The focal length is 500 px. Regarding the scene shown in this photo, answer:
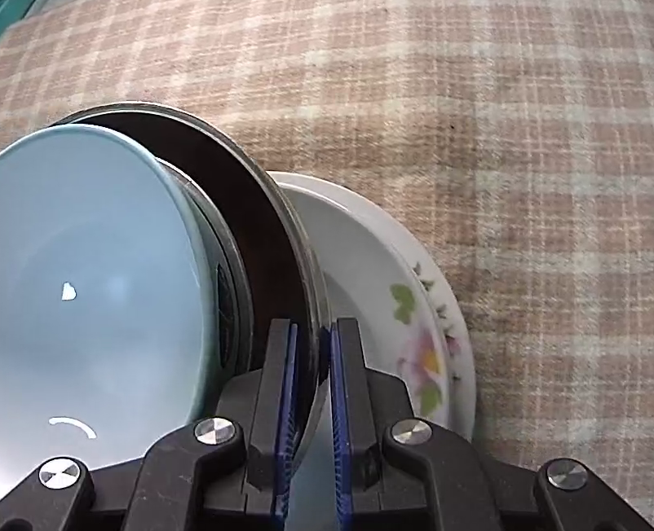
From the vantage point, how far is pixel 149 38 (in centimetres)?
32.5

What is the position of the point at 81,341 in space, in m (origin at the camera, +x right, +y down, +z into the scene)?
(-0.069, 0.023, 0.130)

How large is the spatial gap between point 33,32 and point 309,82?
308 mm

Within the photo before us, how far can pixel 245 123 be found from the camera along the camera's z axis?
27.3cm

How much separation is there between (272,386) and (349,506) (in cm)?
3.0

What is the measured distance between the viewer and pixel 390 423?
8.6cm

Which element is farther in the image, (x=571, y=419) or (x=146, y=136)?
(x=571, y=419)

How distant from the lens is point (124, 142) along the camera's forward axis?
117 millimetres

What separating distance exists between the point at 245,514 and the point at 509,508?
0.04 meters

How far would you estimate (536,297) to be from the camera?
0.713 ft

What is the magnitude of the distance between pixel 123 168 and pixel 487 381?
17.3 cm

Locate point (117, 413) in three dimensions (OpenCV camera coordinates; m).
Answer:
(-0.055, 0.041, 0.123)

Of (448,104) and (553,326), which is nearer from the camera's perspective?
(553,326)

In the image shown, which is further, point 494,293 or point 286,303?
point 494,293

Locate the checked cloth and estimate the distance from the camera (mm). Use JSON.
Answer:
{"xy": [595, 142], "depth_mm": 223}

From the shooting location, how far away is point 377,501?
0.07 m

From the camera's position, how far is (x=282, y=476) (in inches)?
3.01

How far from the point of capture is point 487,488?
2.70 inches
